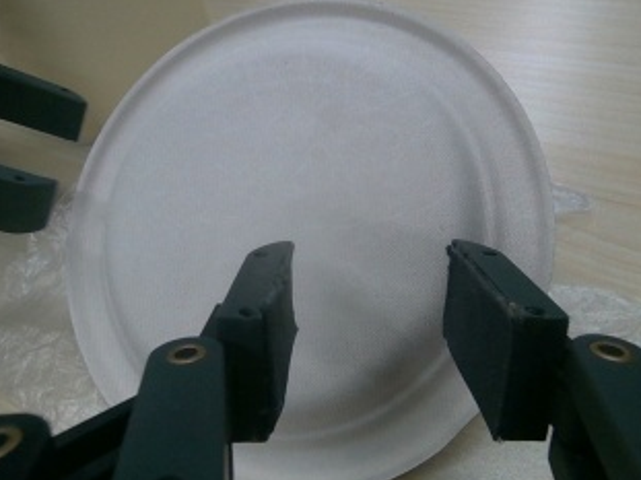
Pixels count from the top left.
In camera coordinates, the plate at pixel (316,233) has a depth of 0.146 m.
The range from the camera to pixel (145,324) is 0.150 m.
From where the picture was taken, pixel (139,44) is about 0.279 m away.
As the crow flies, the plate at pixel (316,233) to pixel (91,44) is 0.199 m.
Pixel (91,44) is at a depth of 0.254 m.
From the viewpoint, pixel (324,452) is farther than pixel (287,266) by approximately 0.043 m.
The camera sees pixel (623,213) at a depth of 0.197 m.
